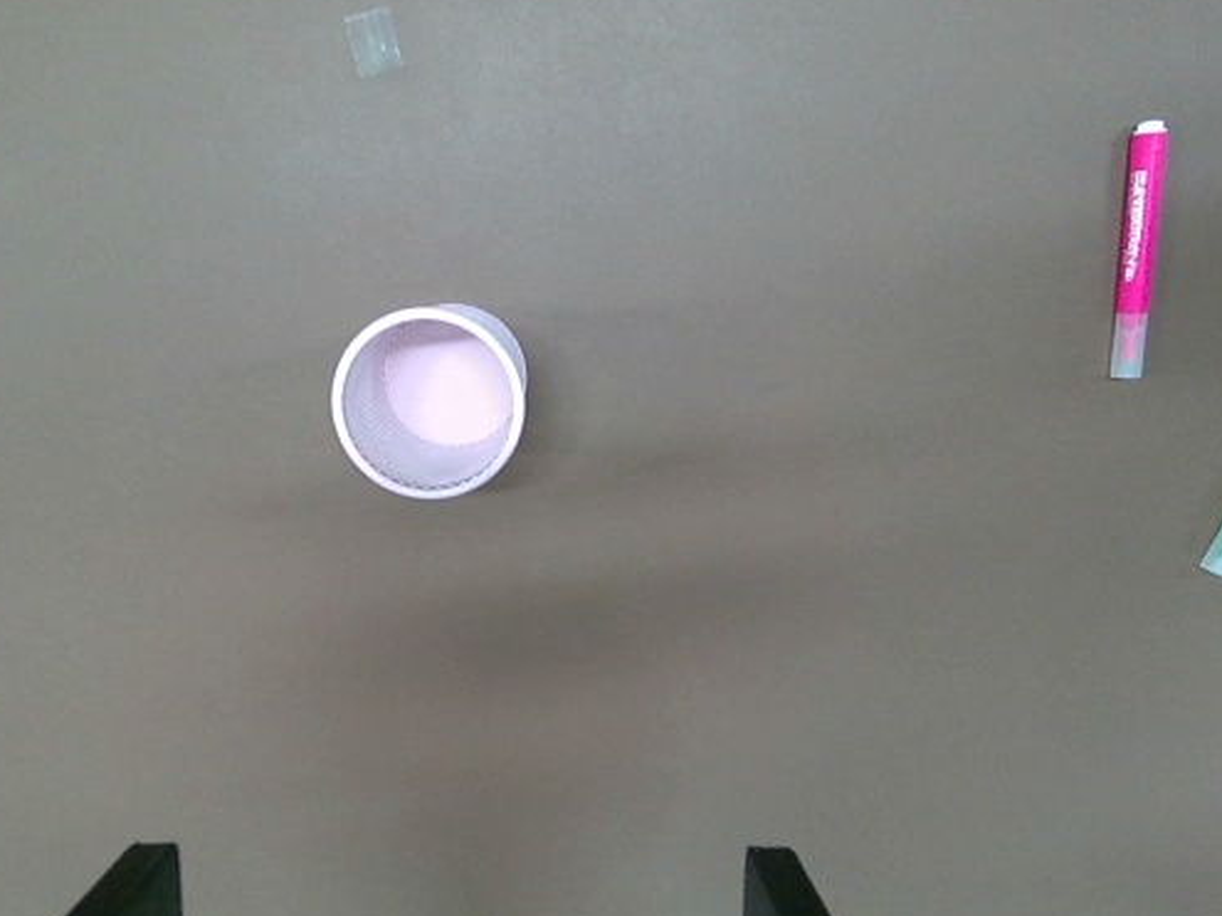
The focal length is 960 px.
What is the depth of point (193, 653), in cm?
58.8
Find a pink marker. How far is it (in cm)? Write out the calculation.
Location: (1146, 149)
Endpoints: (1127, 379), (1150, 121)
Size in pixels = sqrt((1150 - 1127)^2 + (379 - 121)^2) = 259 px
True size ≈ 13.2 cm
Depth = focal length * true size / size in pixels = 960 * 13.2 / 259 = 48.9 cm
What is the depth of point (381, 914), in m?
0.632
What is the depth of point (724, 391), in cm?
53.3
